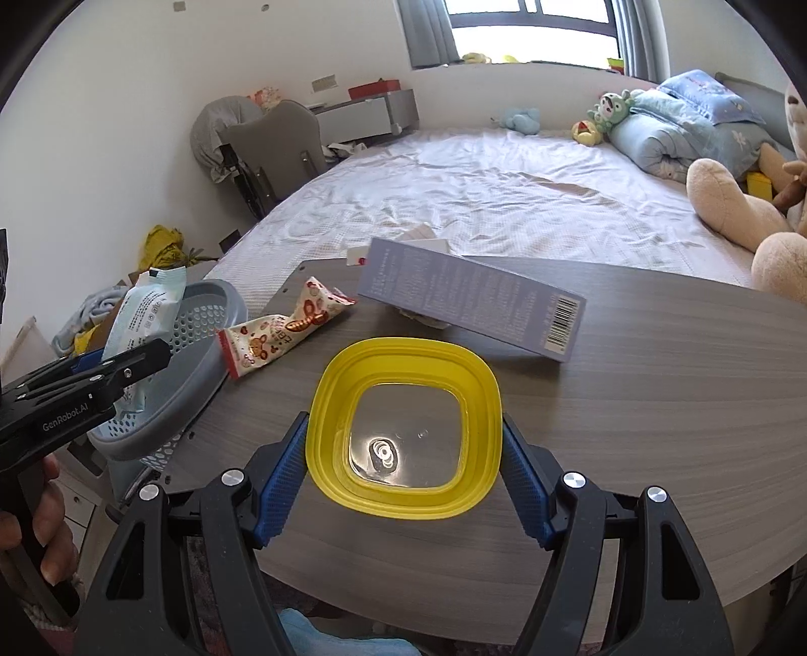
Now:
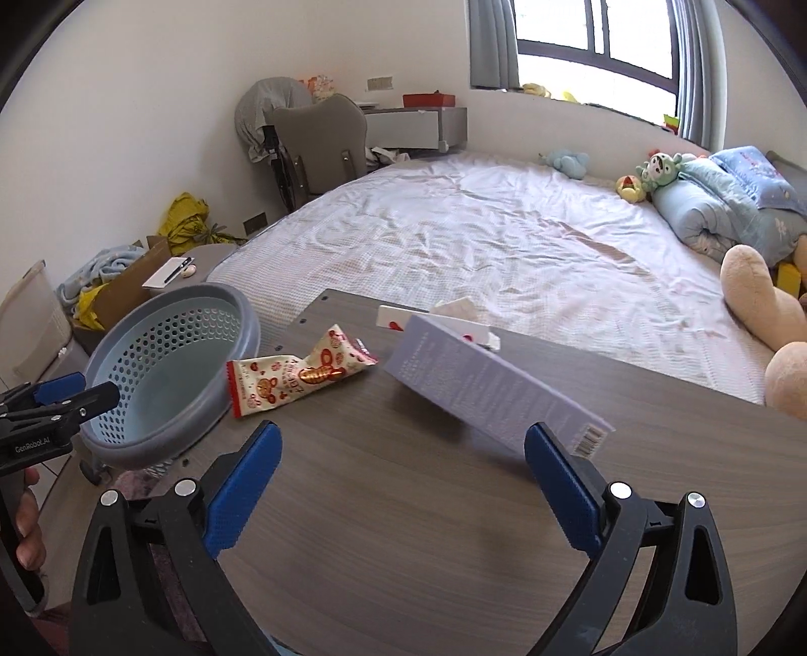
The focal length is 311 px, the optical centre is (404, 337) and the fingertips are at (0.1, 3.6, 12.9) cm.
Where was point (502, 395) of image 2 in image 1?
[467, 286]
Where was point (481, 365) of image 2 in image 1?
[441, 263]
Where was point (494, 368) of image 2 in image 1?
[453, 263]
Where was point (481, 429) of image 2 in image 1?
[456, 323]
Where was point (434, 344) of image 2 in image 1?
[396, 256]
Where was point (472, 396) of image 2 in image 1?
[440, 293]
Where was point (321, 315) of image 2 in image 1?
[300, 281]
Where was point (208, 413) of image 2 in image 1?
[207, 381]
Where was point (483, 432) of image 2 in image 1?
[459, 326]
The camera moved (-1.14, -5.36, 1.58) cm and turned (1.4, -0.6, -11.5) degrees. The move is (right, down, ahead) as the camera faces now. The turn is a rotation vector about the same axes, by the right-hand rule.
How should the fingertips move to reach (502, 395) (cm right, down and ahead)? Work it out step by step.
In image 1: (467, 286)
Lens distortion: small
With the camera's turn undone = (467, 286) rotated by (-1.4, 0.6, 11.5) degrees = (478, 307)
Parallax in y = 307 − 395 = -88 px
Pixels from centre = 307 − 337 = -30 px
Depth = (focal length × move down − pixels from centre × move ahead) ÷ parallax = (311 × (-5.36) − (-30) × 1.58) ÷ (-88) = (-1666.96 − (-47.4)) ÷ (-88) = -1619.56 ÷ (-88) = 18.4 cm
Right of the camera ≈ 6.1 cm
Down from the camera ≈ 3.6 cm
Offset = (right, down, depth) − fingertips = (6.1, 3.6, 18.4) − (0.1, 3.6, 12.9) = (6.0, 0.0, 5.5) cm
Between the fingers? no
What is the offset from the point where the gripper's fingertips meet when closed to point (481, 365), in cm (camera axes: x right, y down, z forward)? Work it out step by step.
In image 1: (441, 263)
Lens distortion: small
With the camera's turn undone = (441, 263) rotated by (-1.4, 0.6, 11.5) degrees = (457, 280)
Parallax in y = 280 − 365 = -85 px
Pixels from centre = 280 − 337 = -57 px
Depth = (focal length × move down − pixels from centre × move ahead) ÷ parallax = (311 × (-5.36) − (-57) × 1.58) ÷ (-85) = (-1666.96 − (-90.06)) ÷ (-85) = -1576.9 ÷ (-85) = 18.6 cm
Right of the camera ≈ 4.8 cm
Down from the camera ≈ 1.7 cm
Offset = (right, down, depth) − fingertips = (4.8, 1.7, 18.6) − (0.1, 3.6, 12.9) = (4.7, -1.9, 5.7) cm
Between the fingers? no
